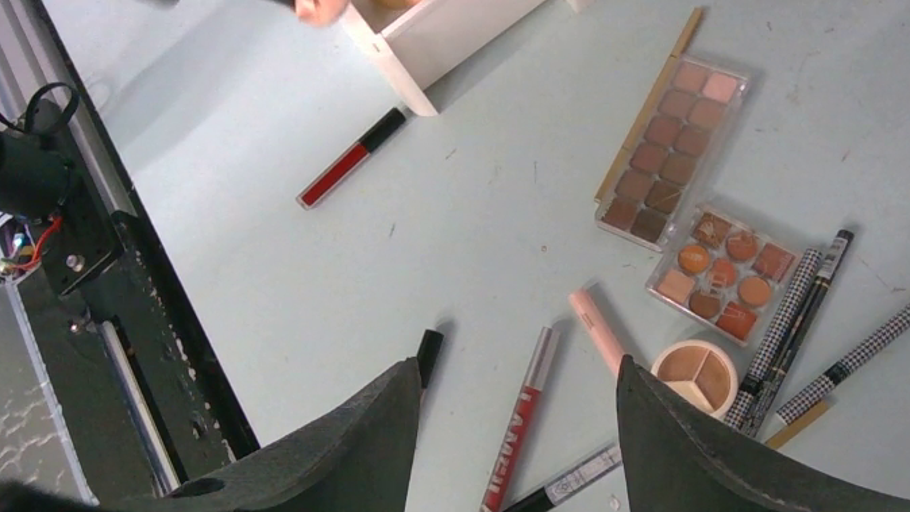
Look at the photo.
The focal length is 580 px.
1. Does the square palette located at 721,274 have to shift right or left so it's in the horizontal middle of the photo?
left
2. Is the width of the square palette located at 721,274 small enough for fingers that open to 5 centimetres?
no
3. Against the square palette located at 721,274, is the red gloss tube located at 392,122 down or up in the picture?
up
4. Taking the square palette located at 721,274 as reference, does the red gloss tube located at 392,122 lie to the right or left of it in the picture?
left
